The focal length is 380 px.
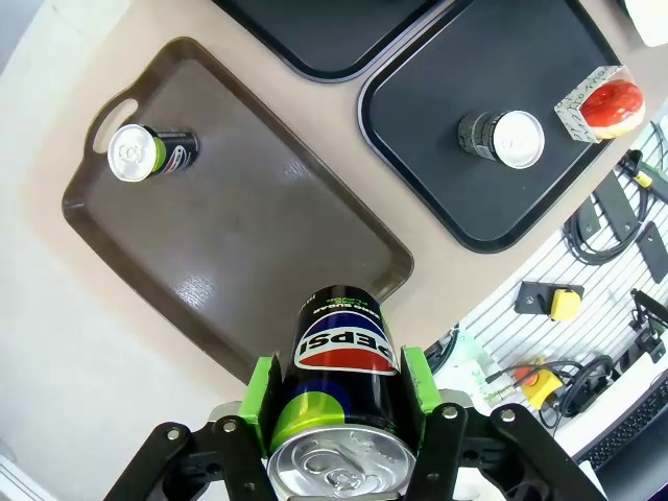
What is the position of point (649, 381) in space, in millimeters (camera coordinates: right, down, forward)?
(786, 314, 663)

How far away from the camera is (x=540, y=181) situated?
42.0 cm

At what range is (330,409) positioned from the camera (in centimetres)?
10.8

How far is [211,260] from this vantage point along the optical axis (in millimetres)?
455

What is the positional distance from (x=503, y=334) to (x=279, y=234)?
1.578 ft

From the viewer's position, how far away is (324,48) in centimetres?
36.9

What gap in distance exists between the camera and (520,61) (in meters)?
0.368

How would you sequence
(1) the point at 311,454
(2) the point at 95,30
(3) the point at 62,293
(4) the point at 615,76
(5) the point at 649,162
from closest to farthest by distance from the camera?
(1) the point at 311,454 → (4) the point at 615,76 → (2) the point at 95,30 → (3) the point at 62,293 → (5) the point at 649,162

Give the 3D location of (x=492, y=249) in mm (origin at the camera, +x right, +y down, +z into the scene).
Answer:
(196, -7, 442)

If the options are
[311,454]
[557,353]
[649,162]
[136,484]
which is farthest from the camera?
[557,353]

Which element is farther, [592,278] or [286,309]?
[592,278]

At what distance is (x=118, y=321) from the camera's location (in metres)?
0.492

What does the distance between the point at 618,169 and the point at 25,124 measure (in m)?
0.987

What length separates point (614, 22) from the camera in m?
0.337

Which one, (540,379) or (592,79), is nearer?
(592,79)

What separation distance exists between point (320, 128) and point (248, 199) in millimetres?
116

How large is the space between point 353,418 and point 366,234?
0.348 m

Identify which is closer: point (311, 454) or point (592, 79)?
point (311, 454)

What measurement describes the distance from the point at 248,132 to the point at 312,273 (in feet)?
0.606

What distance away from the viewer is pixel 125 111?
380 millimetres

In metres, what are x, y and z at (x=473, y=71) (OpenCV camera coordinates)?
(0.159, -0.209, 0.375)

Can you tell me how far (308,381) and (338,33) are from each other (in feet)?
1.218

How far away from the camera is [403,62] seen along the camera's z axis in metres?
0.374
